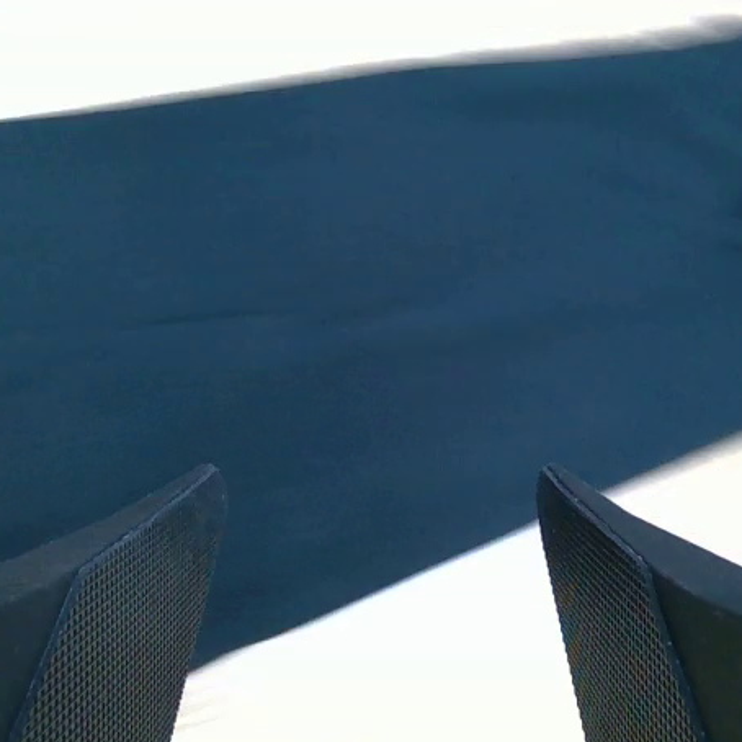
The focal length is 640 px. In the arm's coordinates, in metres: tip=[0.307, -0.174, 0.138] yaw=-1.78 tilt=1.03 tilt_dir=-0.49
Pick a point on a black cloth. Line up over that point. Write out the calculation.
Black cloth: pixel (375, 295)
Going straight down, the gripper lands at: (264, 462)
Offset right in the picture ≈ 0.049 m
Offset up in the picture ≈ 0.075 m
Picture right, in the arm's axes = (cos(yaw), sin(yaw)) = (cos(-1.78), sin(-1.78)) = (-0.208, -0.978)
Picture up, in the arm's axes = (-sin(yaw), cos(yaw)) = (0.978, -0.208)
Move = offset right * picture right + offset up * picture up = 0.049 * (-0.208, -0.978) + 0.075 * (0.978, -0.208) = (0.063, -0.064) m
New position = tip + move = (0.307, -0.174) + (0.063, -0.064) = (0.370, -0.238) m
Length of the move = sqrt(0.063^2 + (-0.064)^2) = 0.090 m
Lined up to begin with (within 0.02 m)? 0.090 >= 0.02, so no
